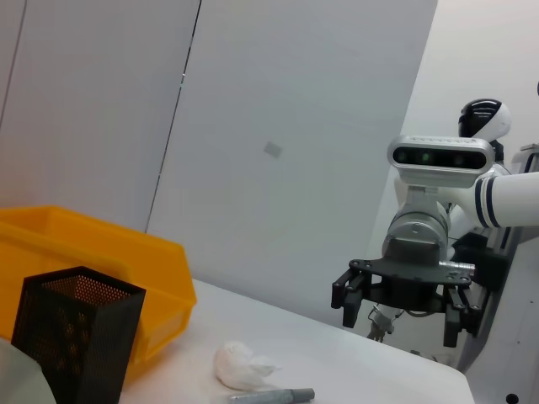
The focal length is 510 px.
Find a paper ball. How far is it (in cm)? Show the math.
Position in the image: (240, 366)
Opposite edges: (215, 353), (264, 382)
Size in pixels = sqrt((264 - 215)^2 + (382 - 353)^2) = 57 px
Physical size: about 6.6 cm
Distance from the camera = focal length * physical size / size in pixels = 510 * 6.6 / 57 = 59.1 cm
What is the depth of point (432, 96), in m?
2.52
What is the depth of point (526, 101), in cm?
244.6
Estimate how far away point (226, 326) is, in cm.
73.6
